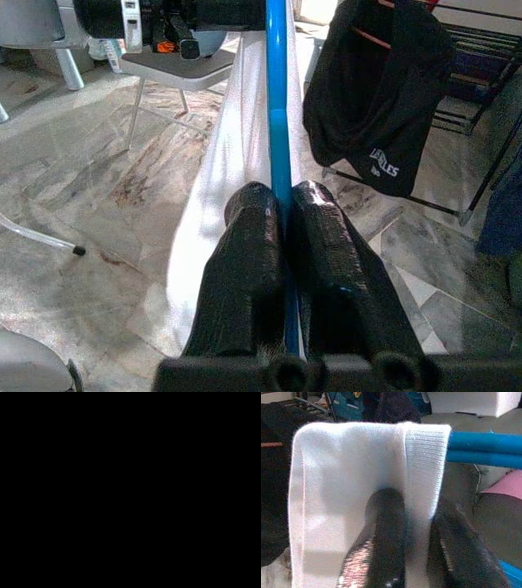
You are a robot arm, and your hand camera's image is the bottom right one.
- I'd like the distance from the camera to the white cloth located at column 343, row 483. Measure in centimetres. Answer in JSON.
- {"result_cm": 10.3}
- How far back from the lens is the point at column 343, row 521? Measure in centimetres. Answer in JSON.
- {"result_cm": 10.8}
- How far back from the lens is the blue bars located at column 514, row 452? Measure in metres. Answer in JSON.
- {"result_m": 0.071}
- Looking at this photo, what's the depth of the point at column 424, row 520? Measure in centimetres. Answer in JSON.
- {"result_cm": 7.8}
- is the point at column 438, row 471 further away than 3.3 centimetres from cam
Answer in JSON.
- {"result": true}
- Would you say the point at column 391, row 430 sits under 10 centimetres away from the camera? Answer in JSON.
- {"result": true}
